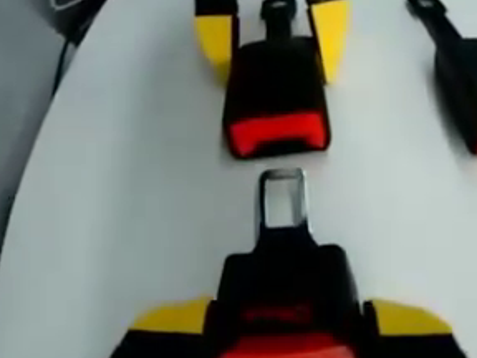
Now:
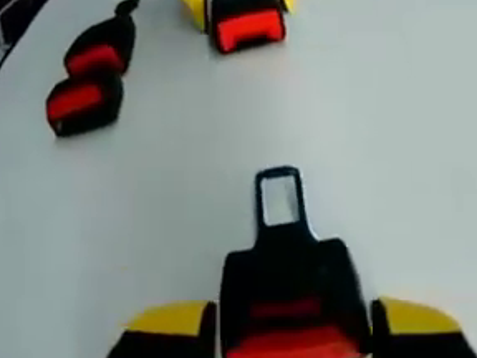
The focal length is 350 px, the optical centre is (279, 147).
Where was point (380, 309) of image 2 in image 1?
on the gripper
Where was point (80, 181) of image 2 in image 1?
out of view
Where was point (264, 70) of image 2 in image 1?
out of view
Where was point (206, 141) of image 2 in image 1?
out of view
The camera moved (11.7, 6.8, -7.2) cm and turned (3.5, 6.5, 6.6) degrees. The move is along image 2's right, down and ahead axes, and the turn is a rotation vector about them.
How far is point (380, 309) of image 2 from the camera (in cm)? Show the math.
Same point in image 1: it moves with the camera, so can't triangulate
Depth ≈ 10.2 cm
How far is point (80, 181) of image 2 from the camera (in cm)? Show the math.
Same point in image 1: out of view, so can't triangulate
Depth ≈ 18.3 cm
